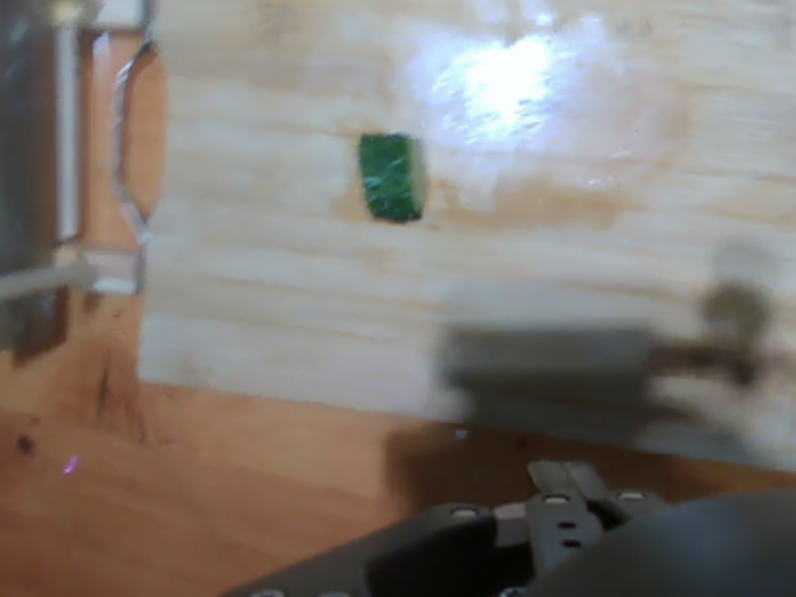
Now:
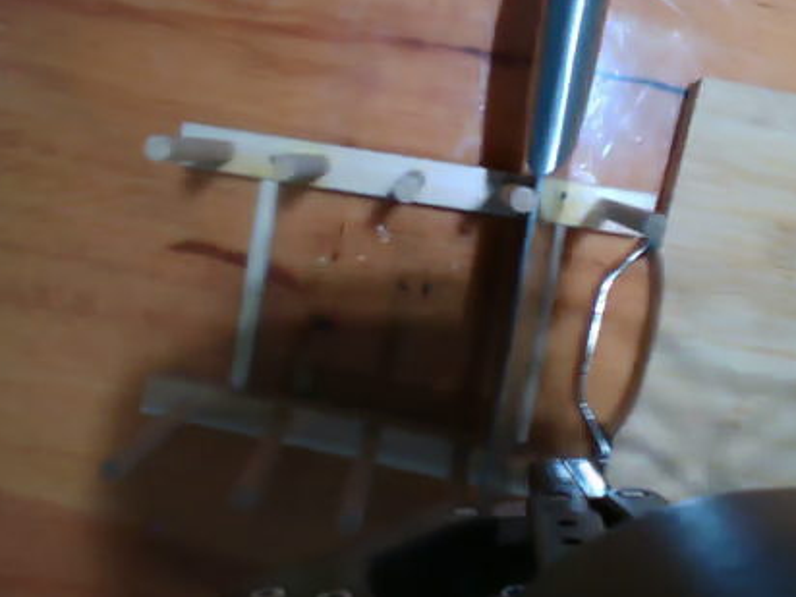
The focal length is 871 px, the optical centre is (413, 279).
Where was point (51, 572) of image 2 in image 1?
out of view
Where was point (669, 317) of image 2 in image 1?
[177, 101]
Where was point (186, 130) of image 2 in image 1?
out of view
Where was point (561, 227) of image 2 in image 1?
[65, 30]
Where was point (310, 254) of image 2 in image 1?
out of view
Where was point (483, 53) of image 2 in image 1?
out of view
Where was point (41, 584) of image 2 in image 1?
out of view
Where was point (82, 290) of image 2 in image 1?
out of view
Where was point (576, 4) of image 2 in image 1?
out of view
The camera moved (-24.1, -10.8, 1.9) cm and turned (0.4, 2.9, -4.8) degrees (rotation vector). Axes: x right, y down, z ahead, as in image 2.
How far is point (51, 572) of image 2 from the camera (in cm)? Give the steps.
In image 1: out of view, so can't triangulate
Depth by eye ≈ 43.0 cm
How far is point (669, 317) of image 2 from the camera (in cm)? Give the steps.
In image 1: (177, 101)
Lens distortion: small
Without the rotation = (177, 101) rotated by (-0.4, -2.9, 4.8) degrees = (145, 84)
Parallax in x = 145 - 669 = -524 px
Pixels from centre = 145 - 413 = -268 px
Depth = (focal length × move right - pixels from centre × move ahead) / parallax = (871 × (-24.1) - (-268) × 1.9) / (-524) = (-20991.1 - (-509.2)) / (-524) = -20481.9 / (-524) = 39.1 cm
